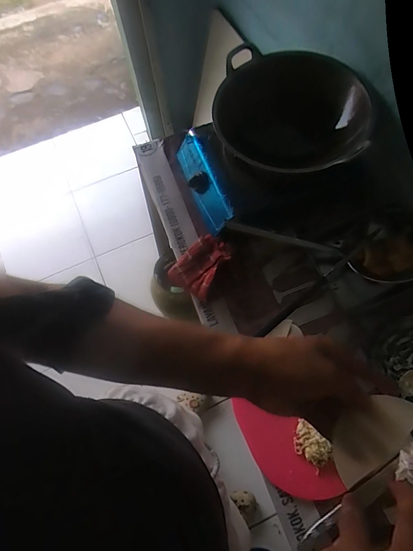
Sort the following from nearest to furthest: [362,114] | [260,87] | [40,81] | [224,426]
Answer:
[362,114], [260,87], [224,426], [40,81]

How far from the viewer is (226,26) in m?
1.365

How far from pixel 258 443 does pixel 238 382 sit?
44.8 cm

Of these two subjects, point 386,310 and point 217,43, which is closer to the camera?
point 386,310

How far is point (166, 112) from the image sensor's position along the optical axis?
1.756 metres

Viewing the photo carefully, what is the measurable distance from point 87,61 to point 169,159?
1.751 meters

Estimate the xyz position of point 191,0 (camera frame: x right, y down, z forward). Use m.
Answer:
(-0.054, -0.983, 1.283)

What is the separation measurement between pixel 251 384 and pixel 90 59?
8.260 feet

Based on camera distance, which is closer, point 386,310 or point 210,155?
point 386,310

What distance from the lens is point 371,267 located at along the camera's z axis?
781mm

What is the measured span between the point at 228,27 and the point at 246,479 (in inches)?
65.40

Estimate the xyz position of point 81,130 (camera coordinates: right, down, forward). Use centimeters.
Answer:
(-70.6, -81.8, 203.0)

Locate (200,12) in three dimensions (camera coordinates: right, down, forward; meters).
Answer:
(-0.022, -0.967, 1.322)

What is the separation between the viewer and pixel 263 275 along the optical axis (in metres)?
0.819

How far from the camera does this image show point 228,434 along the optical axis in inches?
51.87

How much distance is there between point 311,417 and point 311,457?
1.342ft

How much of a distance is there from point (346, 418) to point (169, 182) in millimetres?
748

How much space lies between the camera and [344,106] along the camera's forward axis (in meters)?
0.731

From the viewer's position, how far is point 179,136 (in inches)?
37.36

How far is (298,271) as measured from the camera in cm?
81.7

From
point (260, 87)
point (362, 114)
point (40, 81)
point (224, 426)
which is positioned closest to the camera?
point (362, 114)

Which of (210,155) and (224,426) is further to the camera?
(224,426)

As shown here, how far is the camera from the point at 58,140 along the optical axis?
6.699 feet
